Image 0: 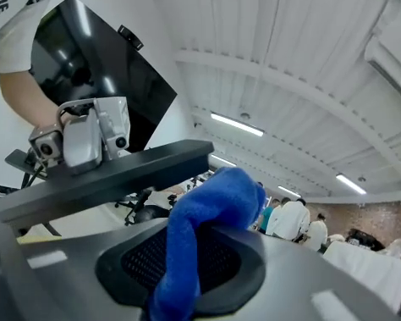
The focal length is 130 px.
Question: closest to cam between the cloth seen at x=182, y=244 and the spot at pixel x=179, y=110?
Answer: The cloth seen at x=182, y=244

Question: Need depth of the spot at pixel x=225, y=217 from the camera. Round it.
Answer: 4 in

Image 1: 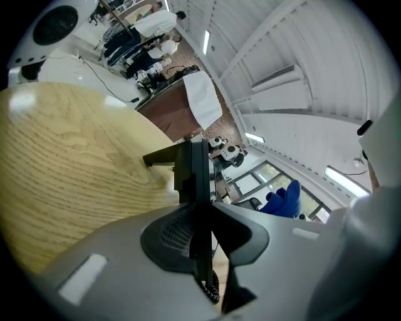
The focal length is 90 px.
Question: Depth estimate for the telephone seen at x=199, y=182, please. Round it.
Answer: 4 in

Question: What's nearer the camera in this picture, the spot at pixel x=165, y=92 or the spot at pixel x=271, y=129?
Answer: The spot at pixel x=165, y=92

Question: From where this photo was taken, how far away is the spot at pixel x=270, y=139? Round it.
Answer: 117 in

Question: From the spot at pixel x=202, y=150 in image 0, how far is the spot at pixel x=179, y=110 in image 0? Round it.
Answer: 125 in

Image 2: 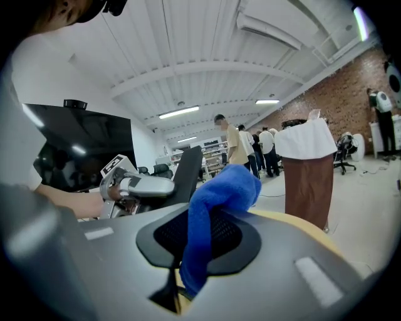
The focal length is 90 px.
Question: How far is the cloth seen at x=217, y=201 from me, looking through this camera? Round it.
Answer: 3 in

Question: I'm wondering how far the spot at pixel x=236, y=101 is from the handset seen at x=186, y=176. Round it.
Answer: 162 in

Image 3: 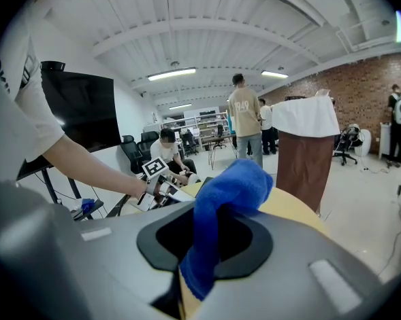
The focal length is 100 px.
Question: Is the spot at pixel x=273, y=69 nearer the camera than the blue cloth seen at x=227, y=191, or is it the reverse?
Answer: The blue cloth seen at x=227, y=191

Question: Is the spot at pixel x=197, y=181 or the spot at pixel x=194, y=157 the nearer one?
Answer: The spot at pixel x=197, y=181

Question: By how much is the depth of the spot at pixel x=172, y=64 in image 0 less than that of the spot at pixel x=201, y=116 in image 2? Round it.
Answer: 79 in

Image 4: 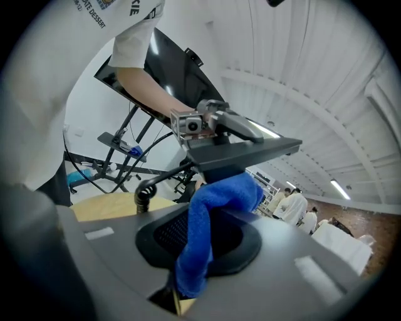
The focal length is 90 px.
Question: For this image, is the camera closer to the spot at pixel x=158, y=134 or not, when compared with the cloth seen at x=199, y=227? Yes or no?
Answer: No

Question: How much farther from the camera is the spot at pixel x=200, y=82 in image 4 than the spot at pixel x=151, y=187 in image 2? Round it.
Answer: 29 in

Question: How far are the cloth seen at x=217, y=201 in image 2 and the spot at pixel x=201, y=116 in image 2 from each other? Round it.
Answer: 171 in

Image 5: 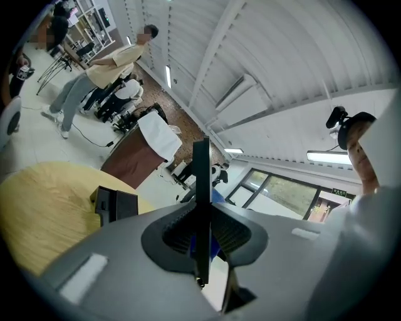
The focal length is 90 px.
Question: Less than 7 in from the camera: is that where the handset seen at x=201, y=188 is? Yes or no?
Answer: Yes

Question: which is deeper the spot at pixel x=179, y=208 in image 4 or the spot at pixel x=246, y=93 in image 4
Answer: The spot at pixel x=246, y=93 in image 4

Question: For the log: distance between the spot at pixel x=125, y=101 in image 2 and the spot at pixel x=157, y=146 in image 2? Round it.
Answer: 92 in

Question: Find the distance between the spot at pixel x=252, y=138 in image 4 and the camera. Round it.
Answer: 5 in

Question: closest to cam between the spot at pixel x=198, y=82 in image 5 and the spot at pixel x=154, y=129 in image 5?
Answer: The spot at pixel x=154, y=129 in image 5

